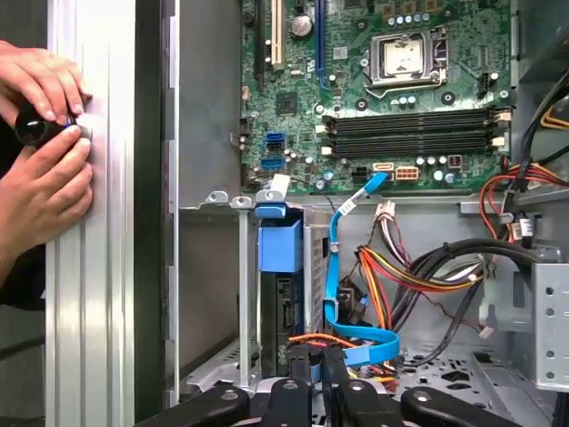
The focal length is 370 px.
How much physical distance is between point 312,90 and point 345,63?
40mm

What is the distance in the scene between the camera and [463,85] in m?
0.328

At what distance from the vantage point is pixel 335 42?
353 millimetres

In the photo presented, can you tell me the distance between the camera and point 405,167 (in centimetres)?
33.4

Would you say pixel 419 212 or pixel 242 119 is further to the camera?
pixel 242 119

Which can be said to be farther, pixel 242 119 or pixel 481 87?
pixel 242 119

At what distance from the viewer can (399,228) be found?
1.137 feet

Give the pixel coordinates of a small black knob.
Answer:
(33, 127)

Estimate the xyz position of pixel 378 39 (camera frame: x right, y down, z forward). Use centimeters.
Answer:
(8.8, -16.3, 34.4)

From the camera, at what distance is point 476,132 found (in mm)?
320

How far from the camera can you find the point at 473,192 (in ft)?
1.061

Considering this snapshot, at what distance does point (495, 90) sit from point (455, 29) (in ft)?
0.220

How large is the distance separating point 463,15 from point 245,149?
0.773ft

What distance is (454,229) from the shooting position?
334 millimetres

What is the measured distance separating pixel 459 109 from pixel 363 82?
0.089 metres

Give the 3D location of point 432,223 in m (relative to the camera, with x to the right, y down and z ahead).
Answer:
(0.137, 0.009, 0.339)

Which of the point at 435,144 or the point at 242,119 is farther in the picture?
the point at 242,119

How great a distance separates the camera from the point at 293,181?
1.171 feet
